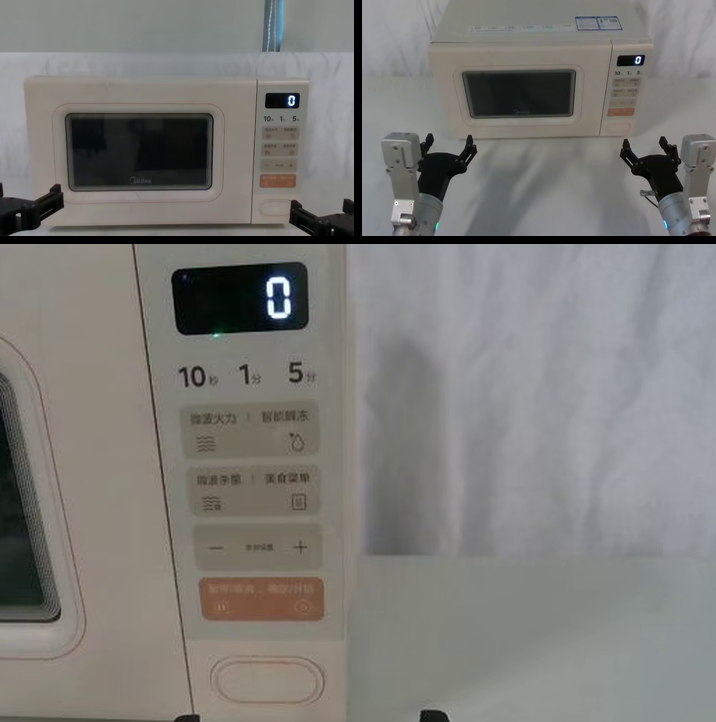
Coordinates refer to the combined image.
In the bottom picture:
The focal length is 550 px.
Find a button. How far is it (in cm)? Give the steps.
Location: (265, 678)
Opposite edges: (210, 680), (325, 683)
Size in pixels = sqrt((325 - 210)^2 + (683 - 680)^2) = 115 px
Real size: about 5.8 cm
Depth = focal length * real size / size in pixels = 550 * 5.8 / 115 = 27.7 cm
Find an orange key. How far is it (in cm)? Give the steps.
Location: (263, 598)
Opposite edges: (201, 598), (323, 598)
Size in pixels = 323 - 201 = 122 px
Real size: about 5.8 cm
Depth = focal length * real size / size in pixels = 550 * 5.8 / 122 = 26.1 cm
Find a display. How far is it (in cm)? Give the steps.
Location: (240, 298)
Opposite edges: (174, 302), (307, 294)
Size in pixels = sqrt((307 - 174)^2 + (302 - 294)^2) = 133 px
Real size: about 5.2 cm
Depth = focal length * real size / size in pixels = 550 * 5.2 / 133 = 21.5 cm
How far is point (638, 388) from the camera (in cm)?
51.1
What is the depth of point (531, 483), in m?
0.558
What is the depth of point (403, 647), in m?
0.374
